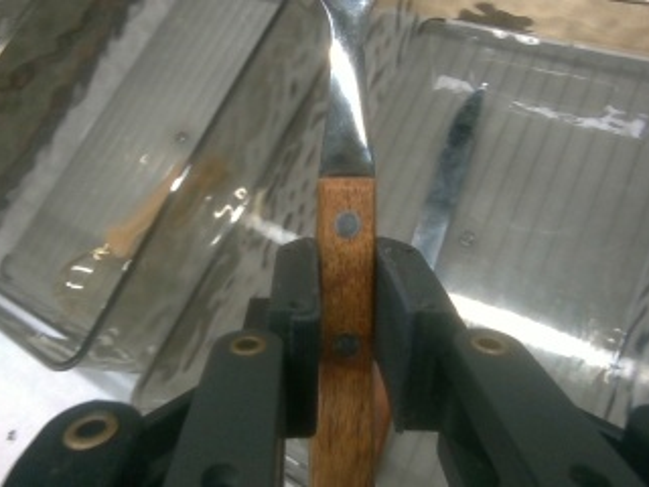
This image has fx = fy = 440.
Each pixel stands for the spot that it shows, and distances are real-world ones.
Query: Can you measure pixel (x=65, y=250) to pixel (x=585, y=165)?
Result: I'd say 11.7 inches.
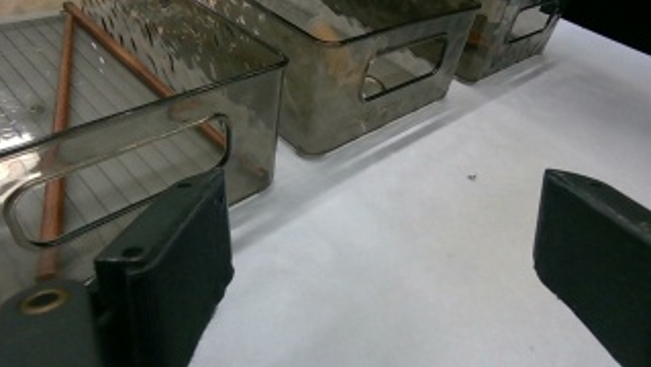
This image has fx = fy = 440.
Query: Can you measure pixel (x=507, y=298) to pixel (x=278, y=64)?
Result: I'd say 6.1 inches.
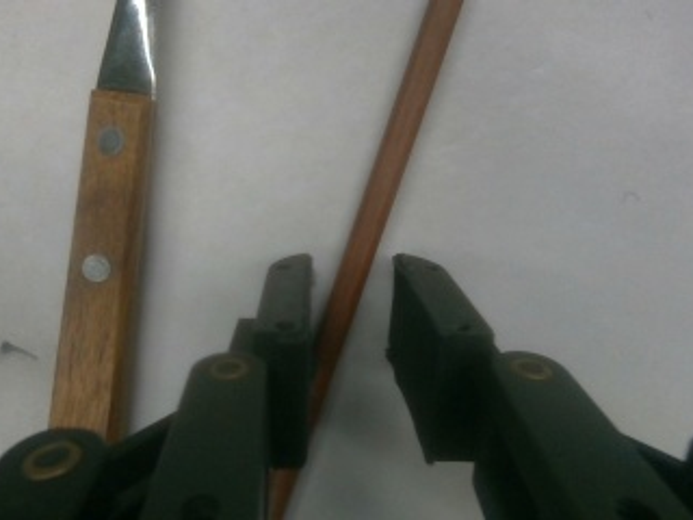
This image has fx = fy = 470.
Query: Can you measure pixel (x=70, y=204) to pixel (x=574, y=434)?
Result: I'd say 4.3 inches.
